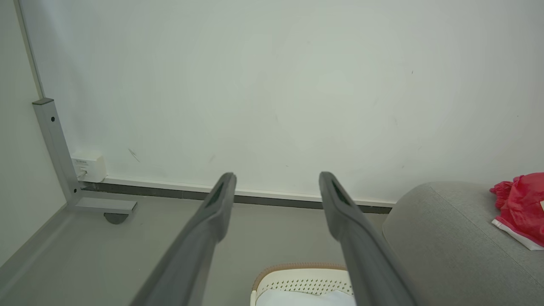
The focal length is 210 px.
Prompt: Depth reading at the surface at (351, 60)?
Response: 62 cm

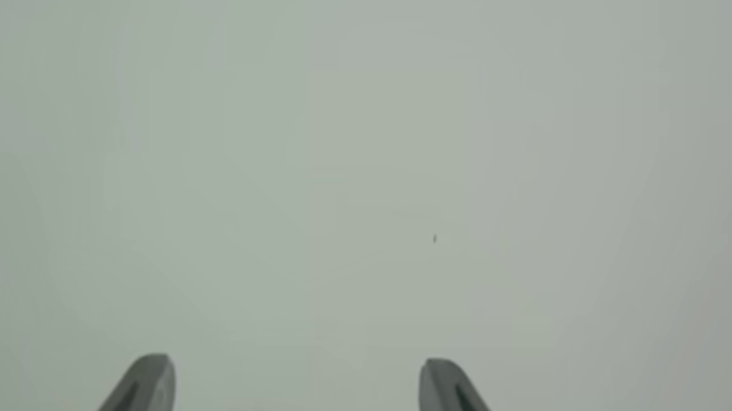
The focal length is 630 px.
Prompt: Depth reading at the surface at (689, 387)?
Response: 62 cm

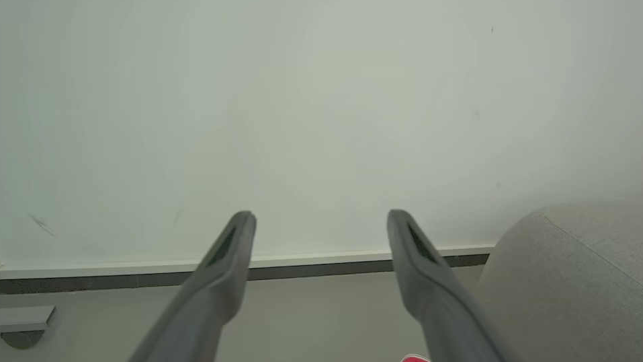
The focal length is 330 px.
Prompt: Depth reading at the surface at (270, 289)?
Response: 77 cm

